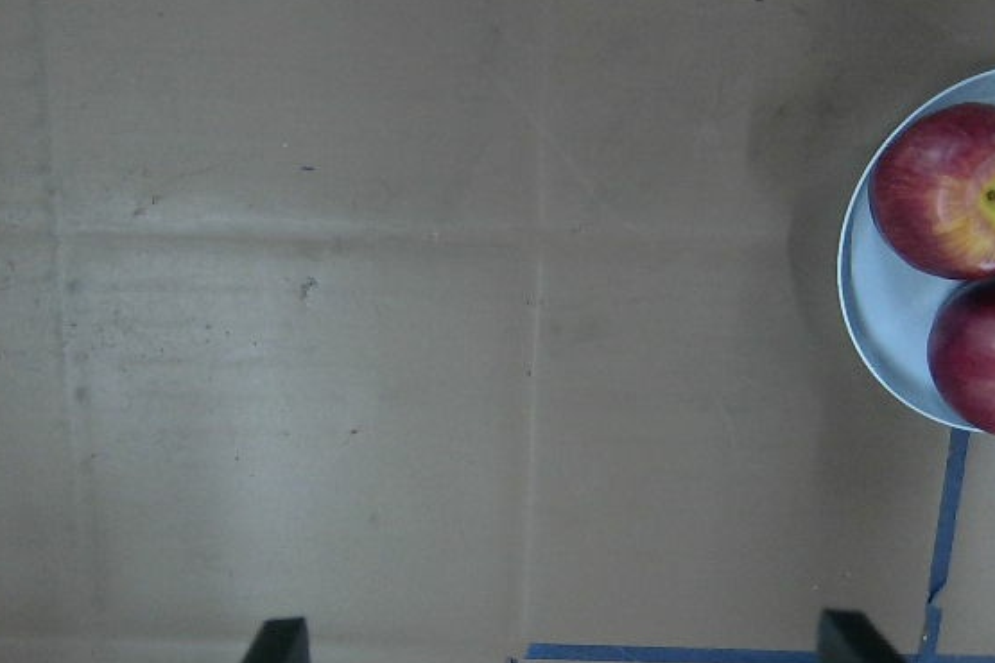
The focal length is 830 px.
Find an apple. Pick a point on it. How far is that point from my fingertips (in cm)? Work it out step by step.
Where the fingertips would meet: pixel (558, 635), depth ≈ 16.0 cm
Apple: pixel (969, 185), depth ≈ 35.5 cm
Ahead = object depth - fingertip depth = 35.5 - 16.0 = 19.5 cm
Right of the fingertips ≈ 19.1 cm
Down from the fingertips ≈ -12.2 cm
Distance = √(ahead² + right² + down²) = √(19.5² + 19.1² + (-12.2)²) = 29.9 cm
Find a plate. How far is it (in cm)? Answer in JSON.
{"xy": [890, 301], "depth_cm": 42.8}
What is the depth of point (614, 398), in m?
0.450
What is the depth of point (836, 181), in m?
0.426
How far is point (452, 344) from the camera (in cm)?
44.6
